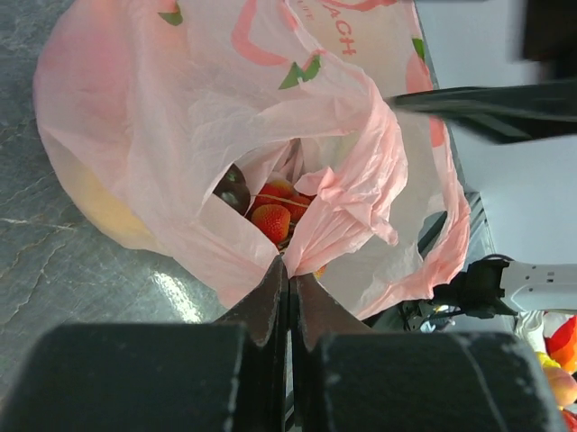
Euclidean point <471, 297>–point <514, 229> (inches) = 14
Euclidean point <209, 403>–point <336, 232> (inches) = 4
Euclidean point <441, 111>–point <119, 372> (inches) = 8
measured depth of point <471, 297> (inches) = 22
point <336, 232> compared to point <441, 111>, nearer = point <336, 232>
distance from camera to point <209, 403> (inches) = 1
sensor-to-point <489, 288> distance (inches) = 21
depth at point <514, 229> (inches) = 32
